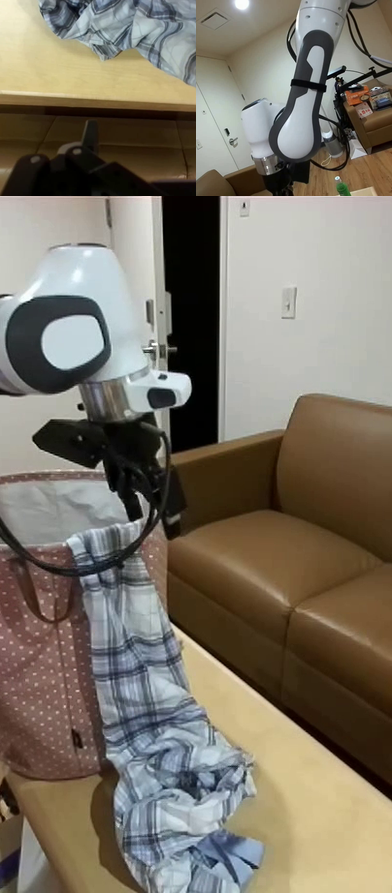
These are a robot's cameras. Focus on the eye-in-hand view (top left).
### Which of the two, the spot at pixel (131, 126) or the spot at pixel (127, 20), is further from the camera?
The spot at pixel (131, 126).

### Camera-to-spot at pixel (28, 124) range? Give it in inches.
Approximately 44 inches.

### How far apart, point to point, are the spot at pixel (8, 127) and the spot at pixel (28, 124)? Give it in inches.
Approximately 3 inches.

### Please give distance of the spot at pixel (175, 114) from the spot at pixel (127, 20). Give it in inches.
Approximately 32 inches.

